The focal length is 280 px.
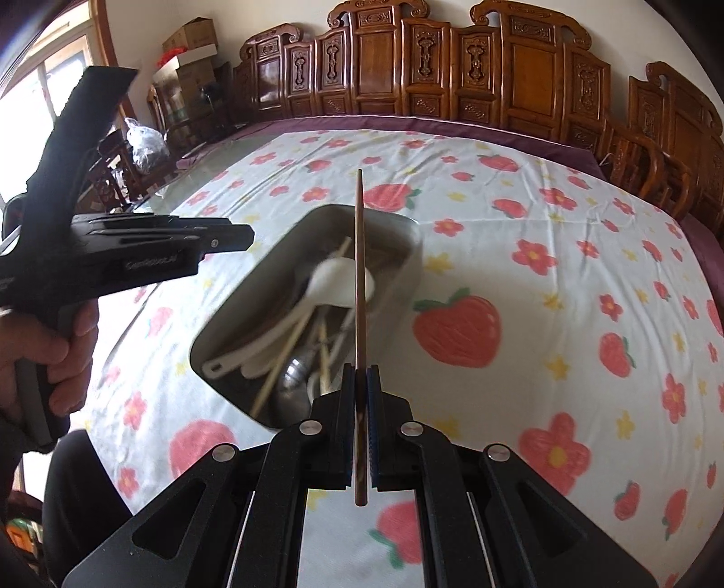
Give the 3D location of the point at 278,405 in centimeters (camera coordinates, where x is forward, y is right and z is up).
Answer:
(18.7, -5.9, -7.3)

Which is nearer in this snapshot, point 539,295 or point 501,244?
point 539,295

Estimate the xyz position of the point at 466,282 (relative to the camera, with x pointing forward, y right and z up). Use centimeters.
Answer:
(25.8, 10.3, 2.3)

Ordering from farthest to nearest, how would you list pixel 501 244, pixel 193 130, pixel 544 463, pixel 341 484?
pixel 193 130 → pixel 501 244 → pixel 544 463 → pixel 341 484

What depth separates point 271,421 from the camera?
0.590 ft

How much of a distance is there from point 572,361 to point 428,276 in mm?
163

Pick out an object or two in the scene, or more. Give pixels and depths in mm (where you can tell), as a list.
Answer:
- flowered counter (543, 225): 299 mm
- chopstick (360, 271)
- tray (407, 253)

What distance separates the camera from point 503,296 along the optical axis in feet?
0.79

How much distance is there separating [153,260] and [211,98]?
1.81 meters

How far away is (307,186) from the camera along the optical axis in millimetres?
425

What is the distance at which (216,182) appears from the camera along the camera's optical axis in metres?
0.53

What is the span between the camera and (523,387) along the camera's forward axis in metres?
0.19

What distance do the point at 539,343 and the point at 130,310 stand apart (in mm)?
501

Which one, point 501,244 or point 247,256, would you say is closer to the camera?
point 501,244

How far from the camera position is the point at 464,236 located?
300 millimetres

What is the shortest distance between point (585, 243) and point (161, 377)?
1.743ft

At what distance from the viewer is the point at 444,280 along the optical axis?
0.26 metres

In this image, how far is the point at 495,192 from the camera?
354 millimetres
